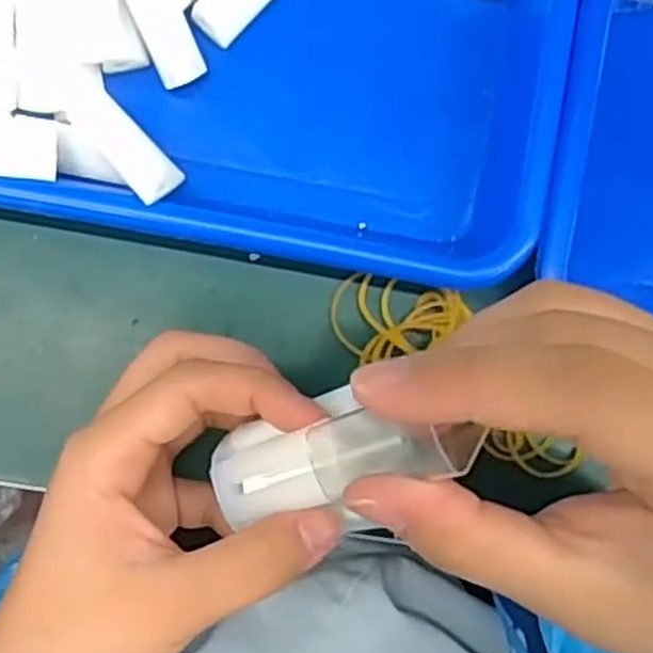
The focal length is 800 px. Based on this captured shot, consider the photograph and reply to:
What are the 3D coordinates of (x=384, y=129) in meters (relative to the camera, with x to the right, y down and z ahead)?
(0.023, -0.079, 0.331)

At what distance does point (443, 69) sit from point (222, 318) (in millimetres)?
134

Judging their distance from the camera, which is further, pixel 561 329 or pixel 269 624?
pixel 269 624

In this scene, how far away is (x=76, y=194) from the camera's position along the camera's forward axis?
289 mm

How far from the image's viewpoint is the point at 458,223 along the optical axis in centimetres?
33.0

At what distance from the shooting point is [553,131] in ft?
1.033

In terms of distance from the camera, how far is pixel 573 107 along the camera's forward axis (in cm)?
31.8

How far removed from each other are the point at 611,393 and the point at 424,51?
0.703ft

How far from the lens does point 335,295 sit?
32.1 centimetres

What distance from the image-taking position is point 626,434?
0.159 metres

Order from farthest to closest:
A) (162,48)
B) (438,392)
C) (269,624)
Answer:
1. (269,624)
2. (162,48)
3. (438,392)

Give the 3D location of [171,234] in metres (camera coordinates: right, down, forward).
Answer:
(-0.060, -0.035, 0.305)

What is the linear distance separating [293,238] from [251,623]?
17.8cm

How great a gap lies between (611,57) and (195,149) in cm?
17.9

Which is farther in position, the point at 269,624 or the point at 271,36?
the point at 269,624

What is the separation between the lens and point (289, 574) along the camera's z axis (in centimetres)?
22.1

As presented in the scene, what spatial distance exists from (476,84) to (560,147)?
45 millimetres

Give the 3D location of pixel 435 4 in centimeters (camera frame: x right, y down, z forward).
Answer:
(4.3, -12.9, 33.6)

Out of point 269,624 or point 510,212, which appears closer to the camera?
point 510,212

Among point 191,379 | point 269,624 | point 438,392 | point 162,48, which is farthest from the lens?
point 269,624

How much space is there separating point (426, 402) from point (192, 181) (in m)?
0.183

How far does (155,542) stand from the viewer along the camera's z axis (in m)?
0.228

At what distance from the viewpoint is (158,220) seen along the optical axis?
30.2 cm
